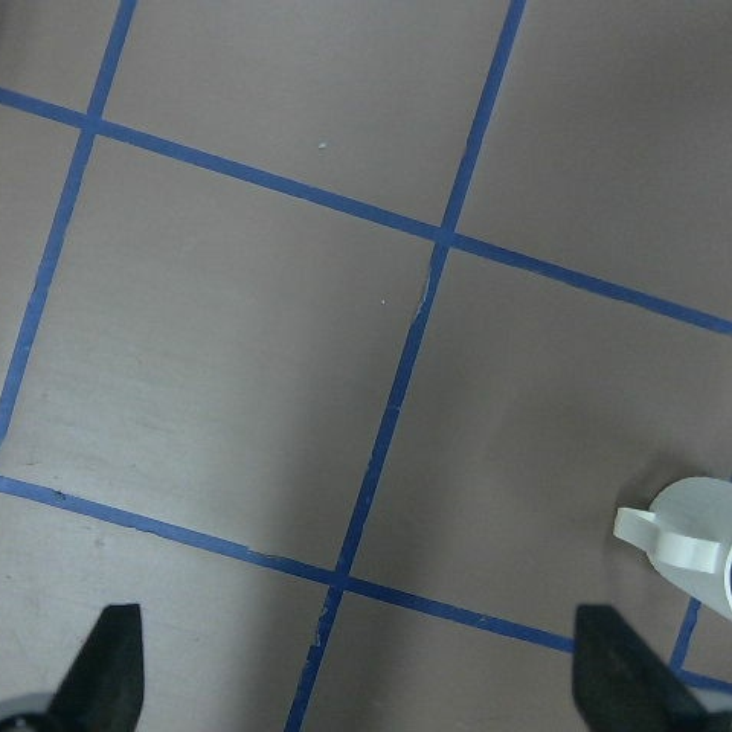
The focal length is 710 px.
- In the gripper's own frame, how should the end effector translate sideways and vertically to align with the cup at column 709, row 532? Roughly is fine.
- right: 22 centimetres, down: 6 centimetres
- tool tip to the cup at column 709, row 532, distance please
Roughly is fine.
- 33 centimetres
